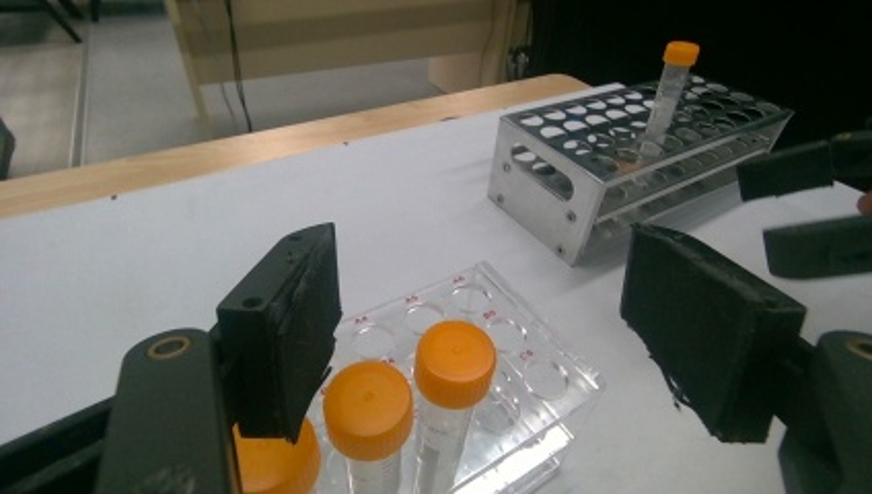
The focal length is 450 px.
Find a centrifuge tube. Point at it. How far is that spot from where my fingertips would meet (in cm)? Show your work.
Where the fingertips would meet: pixel (475, 254), depth: about 11.2 cm
Centrifuge tube: pixel (681, 52), depth: about 30.4 cm
Forward = object depth - fingertip depth = 30.4 - 11.2 = 19.2 cm
Right of the fingertips: about 15.9 cm
Down from the fingertips: about -13.6 cm
Straight-line distance = sqrt(forward^2 + right^2 + down^2) = sqrt(19.2^2 + 15.9^2 + (-13.6)^2) = 28.4 cm
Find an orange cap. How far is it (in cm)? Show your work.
Pixel: (455, 355)
Opposite edges: (454, 322), (454, 408)
Span in pixels = 408 - 322 = 86 px
Actual span: about 2.2 cm
Depth = focal length * actual span / span in pixels = 450 * 2.2 / 86 = 11.5 cm
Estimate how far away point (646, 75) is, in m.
1.152
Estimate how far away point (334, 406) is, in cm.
10.2
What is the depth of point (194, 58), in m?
1.340
